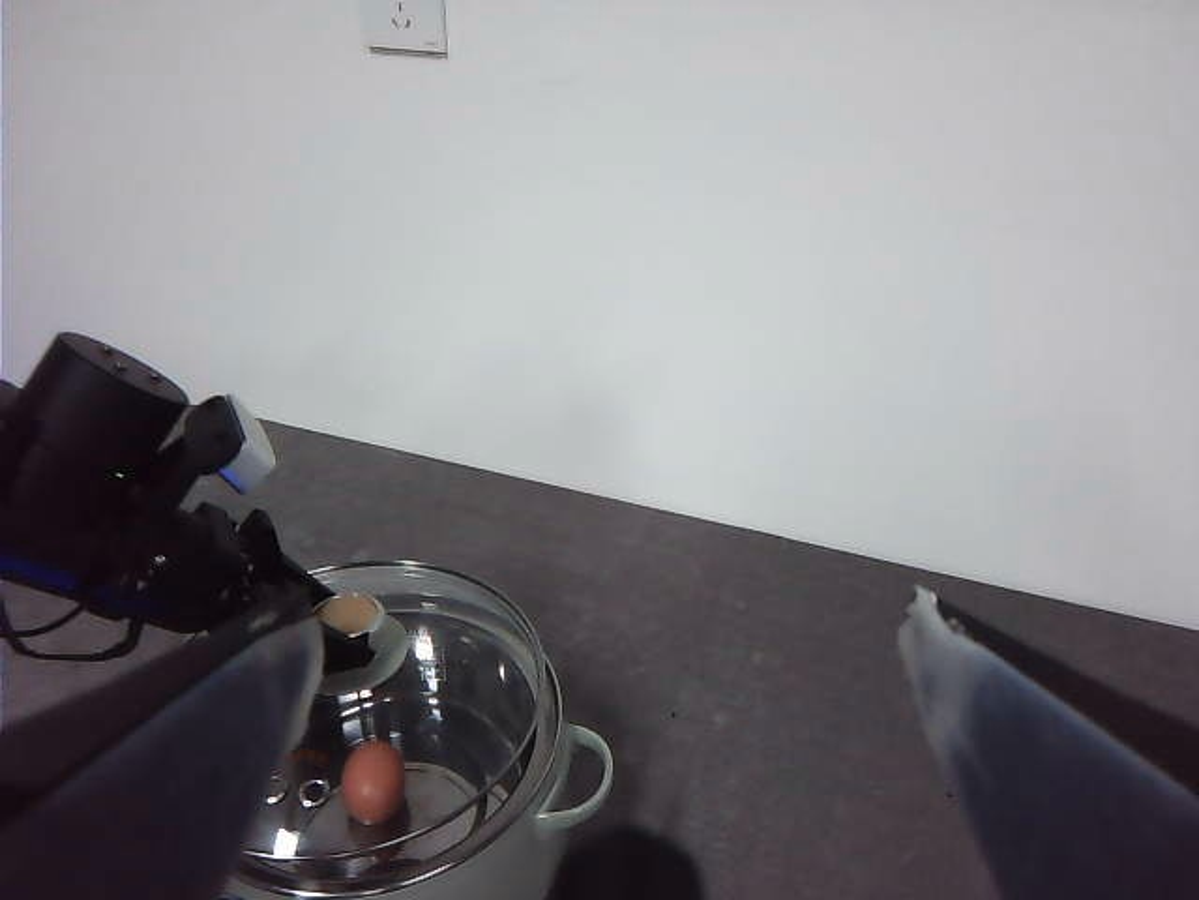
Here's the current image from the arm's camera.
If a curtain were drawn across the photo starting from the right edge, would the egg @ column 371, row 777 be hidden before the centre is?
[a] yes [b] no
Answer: b
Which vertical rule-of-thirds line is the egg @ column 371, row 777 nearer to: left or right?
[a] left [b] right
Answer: a
